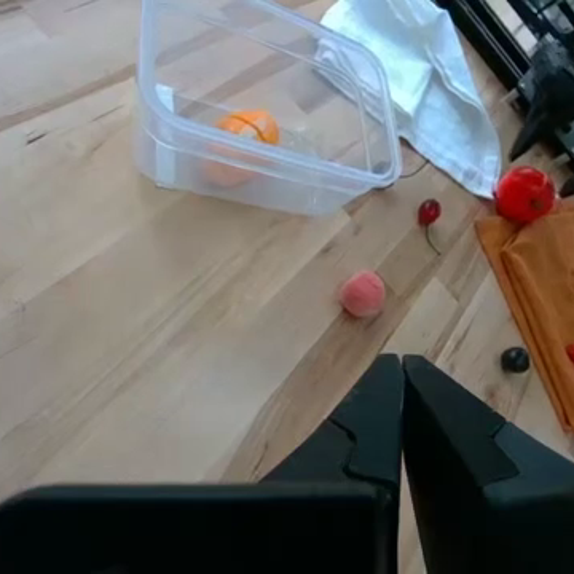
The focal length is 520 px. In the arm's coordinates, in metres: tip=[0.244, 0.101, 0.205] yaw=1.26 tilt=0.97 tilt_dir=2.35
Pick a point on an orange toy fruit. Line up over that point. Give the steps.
Orange toy fruit: at (251, 121)
Where the gripper would land: (148, 485)
Gap right in the picture ≈ 0.018 m
Gap up in the picture ≈ 0.241 m
Picture right, in the arm's axes = (cos(yaw), sin(yaw)) = (cos(1.26), sin(1.26)) = (0.306, 0.952)
Picture up, in the arm's axes = (-sin(yaw), cos(yaw)) = (-0.952, 0.306)
Move = gap right × picture right + gap up × picture up = 0.018 × (0.306, 0.952) + 0.241 × (-0.952, 0.306) = (-0.224, 0.091) m
Target = tip + move = (0.244, 0.101) + (-0.224, 0.091) = (0.020, 0.192) m
Length of the move = √((-0.224)² + 0.091²) = 0.242 m
Lined up to begin with (within 0.02 m)? 0.242 ≥ 0.02, so no
